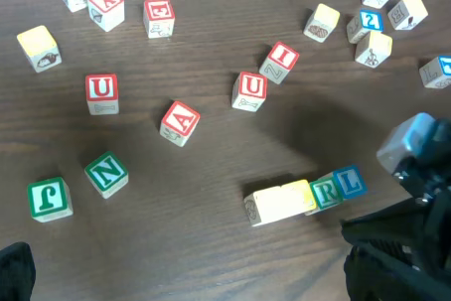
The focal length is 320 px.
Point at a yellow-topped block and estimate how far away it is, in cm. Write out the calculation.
Location: (36, 39)
Edges: (22, 47), (51, 34)
Apparent span = √((51 − 22)² + (47 − 34)²) = 32 px
Real span ≈ 3.1 cm
Distance from the camera = focal length × real span / apparent span = 320 × 3.1 / 32 = 31.0 cm
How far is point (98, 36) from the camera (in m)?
0.37
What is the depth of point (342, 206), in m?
0.35
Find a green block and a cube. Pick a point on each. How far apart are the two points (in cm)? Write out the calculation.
Green block: pixel (106, 171), depth ≈ 28.9 cm
Cube: pixel (49, 195), depth ≈ 27.3 cm
Difference across the image ≈ 4.9 cm
Depth difference = 28.9 − 27.3 = 1.6 cm
Distance = √(difference across the image² + depth difference²) = √(4.9² + 1.6²) = 5.2 cm
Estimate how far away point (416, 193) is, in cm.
19.3
